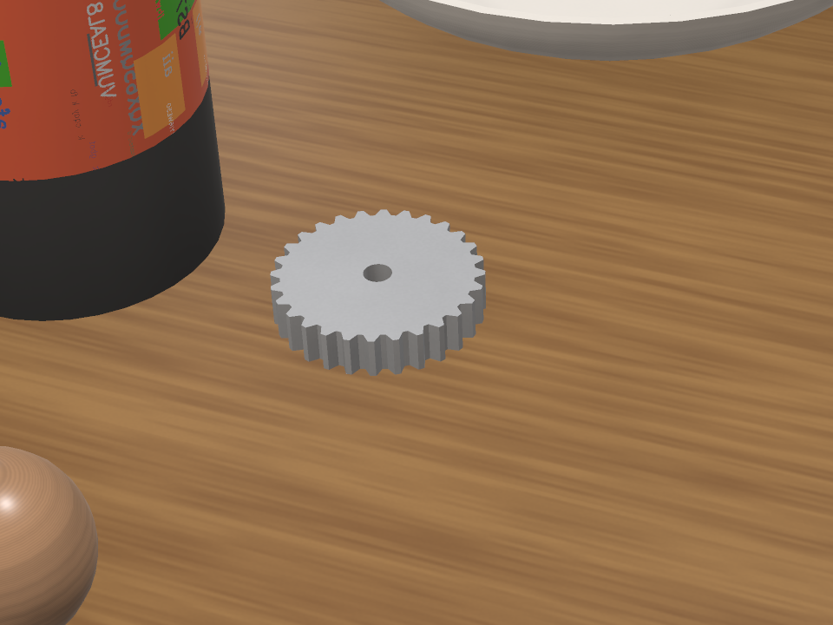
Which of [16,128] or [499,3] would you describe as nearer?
[16,128]

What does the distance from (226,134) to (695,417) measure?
159 mm

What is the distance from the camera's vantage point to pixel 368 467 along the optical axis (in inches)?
17.57

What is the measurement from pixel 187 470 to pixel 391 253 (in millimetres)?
76

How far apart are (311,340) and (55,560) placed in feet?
0.329

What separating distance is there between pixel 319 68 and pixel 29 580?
22.2 centimetres

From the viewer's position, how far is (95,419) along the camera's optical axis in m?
0.462

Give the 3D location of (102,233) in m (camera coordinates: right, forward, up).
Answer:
(-0.071, 0.477, 0.018)

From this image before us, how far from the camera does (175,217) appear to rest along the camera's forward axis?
0.489 m

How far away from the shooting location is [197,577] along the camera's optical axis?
0.423 meters

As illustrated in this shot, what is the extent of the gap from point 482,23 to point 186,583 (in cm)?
17.3

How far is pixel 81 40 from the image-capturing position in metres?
0.446

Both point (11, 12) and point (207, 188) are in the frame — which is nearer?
point (11, 12)

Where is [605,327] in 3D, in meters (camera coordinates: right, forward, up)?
(0.043, 0.480, -0.003)

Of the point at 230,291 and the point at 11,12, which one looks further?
the point at 230,291

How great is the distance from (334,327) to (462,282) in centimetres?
3.2

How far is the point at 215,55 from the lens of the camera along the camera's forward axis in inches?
22.75

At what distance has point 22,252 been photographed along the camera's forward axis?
47.7cm

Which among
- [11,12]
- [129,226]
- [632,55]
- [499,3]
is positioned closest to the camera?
[11,12]

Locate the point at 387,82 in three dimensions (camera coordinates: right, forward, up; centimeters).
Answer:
(-0.8, 56.4, 6.2)

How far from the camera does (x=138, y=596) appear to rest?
420 mm

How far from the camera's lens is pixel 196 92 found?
1.583ft

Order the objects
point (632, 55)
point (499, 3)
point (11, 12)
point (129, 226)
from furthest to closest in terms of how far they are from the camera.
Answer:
point (499, 3), point (632, 55), point (129, 226), point (11, 12)
